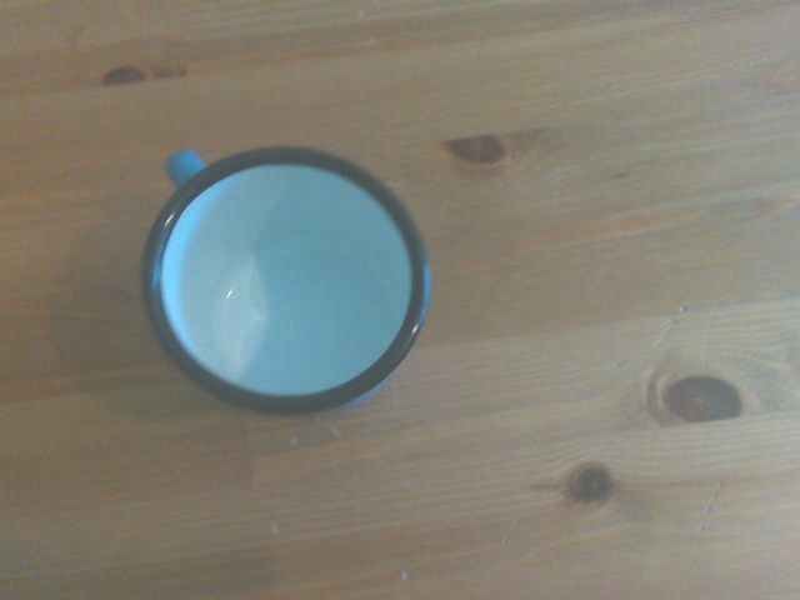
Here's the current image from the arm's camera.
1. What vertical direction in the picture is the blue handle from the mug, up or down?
up
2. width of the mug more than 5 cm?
yes
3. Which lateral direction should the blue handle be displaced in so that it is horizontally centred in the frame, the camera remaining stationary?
right
